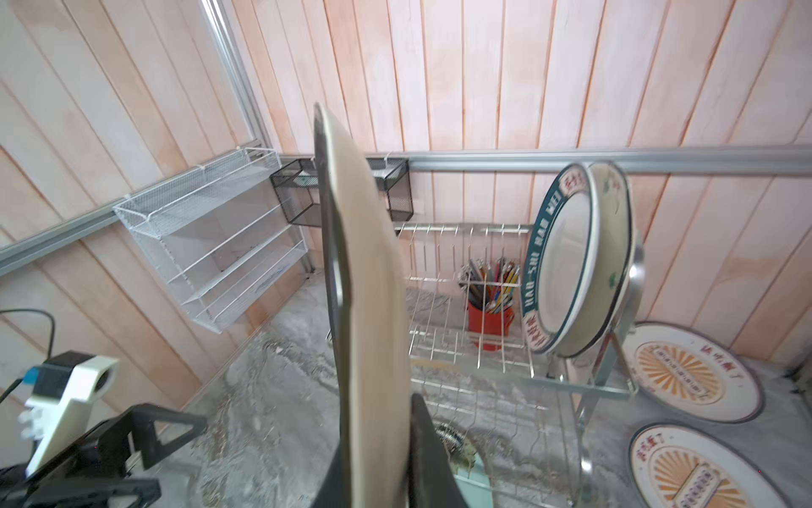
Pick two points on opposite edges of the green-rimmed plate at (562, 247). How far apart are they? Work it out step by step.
True size ~ 18.9 cm
Edge pixels: (542, 352), (579, 165)
Apparent size = sqrt((579 - 542)**2 + (352 - 165)**2) = 191 px
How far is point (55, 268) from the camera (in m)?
0.505
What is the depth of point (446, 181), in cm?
67.3
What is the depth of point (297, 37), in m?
0.644
